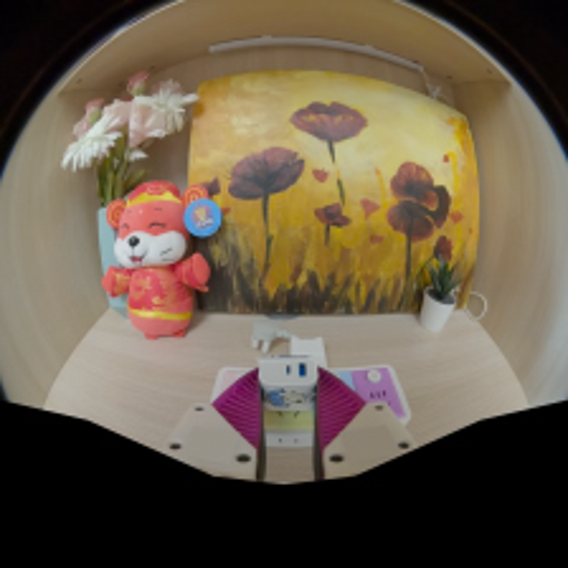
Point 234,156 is 0.240 meters above the work surface.
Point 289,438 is 0.029 meters above the work surface.
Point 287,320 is 0.000 meters above the work surface.
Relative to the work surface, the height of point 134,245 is 0.151 meters.
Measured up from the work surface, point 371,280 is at 0.062 meters.
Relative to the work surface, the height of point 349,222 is 0.144 meters.
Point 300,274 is 0.071 meters above the work surface.
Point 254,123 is 0.290 meters above the work surface.
